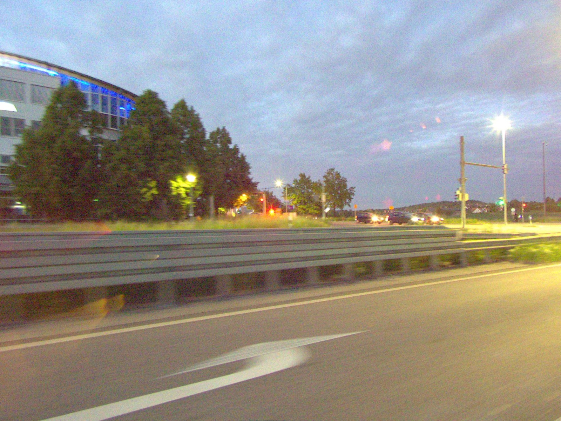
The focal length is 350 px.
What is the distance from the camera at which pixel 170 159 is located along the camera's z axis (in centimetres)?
2748

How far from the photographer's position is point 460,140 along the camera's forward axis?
31.7 meters

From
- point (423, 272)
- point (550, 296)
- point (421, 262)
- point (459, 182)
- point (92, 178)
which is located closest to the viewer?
point (550, 296)

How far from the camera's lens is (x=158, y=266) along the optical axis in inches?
200

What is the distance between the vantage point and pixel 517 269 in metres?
9.41

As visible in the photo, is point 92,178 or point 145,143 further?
point 92,178

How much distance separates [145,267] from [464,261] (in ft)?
29.3

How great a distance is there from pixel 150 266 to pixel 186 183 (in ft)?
78.2

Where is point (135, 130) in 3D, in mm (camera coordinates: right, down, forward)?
(-11390, -6024, 26859)

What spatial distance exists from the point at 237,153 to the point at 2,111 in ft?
85.0

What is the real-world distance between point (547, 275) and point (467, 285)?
2948 millimetres

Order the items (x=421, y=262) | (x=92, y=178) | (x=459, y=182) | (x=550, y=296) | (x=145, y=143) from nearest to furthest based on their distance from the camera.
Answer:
(x=550, y=296), (x=421, y=262), (x=145, y=143), (x=92, y=178), (x=459, y=182)

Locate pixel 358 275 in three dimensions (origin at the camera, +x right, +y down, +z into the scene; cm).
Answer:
(183, 147, 812)

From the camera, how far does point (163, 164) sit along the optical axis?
90.5 ft

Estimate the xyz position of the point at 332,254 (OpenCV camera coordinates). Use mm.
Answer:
(1062, 862, 7059)

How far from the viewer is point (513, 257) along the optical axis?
1121 cm

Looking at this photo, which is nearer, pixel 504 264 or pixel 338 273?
pixel 338 273

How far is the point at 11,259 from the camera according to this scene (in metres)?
4.09

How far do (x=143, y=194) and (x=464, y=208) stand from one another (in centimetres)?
2751

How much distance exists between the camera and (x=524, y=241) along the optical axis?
11.5m

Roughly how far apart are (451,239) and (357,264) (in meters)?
2.97

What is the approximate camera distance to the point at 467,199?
31701 millimetres

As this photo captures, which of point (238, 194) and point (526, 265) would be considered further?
point (238, 194)
